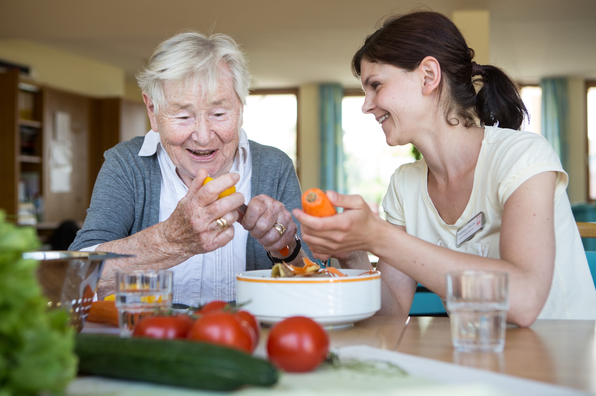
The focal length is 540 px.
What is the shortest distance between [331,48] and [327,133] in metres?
2.19

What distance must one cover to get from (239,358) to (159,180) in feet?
4.20

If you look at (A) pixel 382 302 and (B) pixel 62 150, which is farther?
(B) pixel 62 150

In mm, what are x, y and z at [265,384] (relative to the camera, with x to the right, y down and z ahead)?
(-35, 203, 590)

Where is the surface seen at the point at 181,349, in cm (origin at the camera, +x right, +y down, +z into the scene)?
(-13, 17, 60)

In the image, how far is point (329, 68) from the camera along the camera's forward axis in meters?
8.25

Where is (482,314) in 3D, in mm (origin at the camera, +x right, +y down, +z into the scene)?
(289, 183, 851)

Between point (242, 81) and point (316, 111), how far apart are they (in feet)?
25.1

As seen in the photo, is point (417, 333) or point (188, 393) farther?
point (417, 333)

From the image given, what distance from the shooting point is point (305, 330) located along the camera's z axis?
688 millimetres

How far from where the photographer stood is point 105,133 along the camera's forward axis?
7379 millimetres

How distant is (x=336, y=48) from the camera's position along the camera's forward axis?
7.12m

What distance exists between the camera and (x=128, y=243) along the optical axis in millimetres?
1391

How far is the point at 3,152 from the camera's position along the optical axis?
5.80 meters

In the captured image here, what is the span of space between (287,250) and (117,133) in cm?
633

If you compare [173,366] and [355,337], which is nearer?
[173,366]

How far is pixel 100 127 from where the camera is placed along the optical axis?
7.43m

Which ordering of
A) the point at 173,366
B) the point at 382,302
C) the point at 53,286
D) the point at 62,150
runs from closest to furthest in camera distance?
the point at 173,366
the point at 53,286
the point at 382,302
the point at 62,150

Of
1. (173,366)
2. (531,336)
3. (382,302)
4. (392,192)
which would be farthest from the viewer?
(392,192)

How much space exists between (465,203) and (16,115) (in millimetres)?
5601

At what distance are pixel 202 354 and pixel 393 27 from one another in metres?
1.22

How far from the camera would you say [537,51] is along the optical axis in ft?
24.4

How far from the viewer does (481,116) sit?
5.28ft
